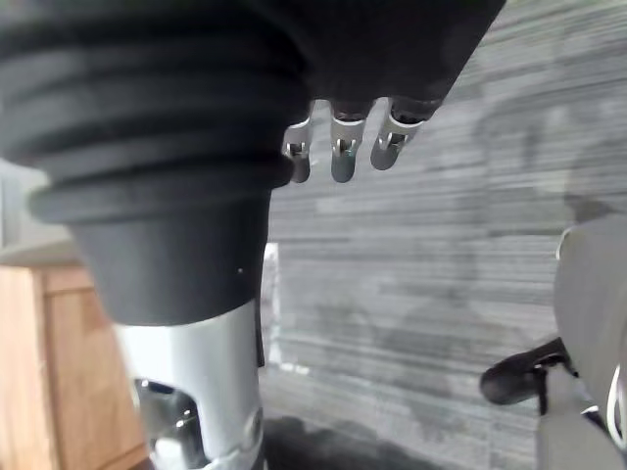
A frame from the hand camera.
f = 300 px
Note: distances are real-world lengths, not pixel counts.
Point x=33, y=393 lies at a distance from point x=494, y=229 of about 84 centimeters.
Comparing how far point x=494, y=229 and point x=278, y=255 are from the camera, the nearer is point x=494, y=229.
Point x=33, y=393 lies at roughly 48 centimeters from the camera.
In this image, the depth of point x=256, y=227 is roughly 6 centimeters.
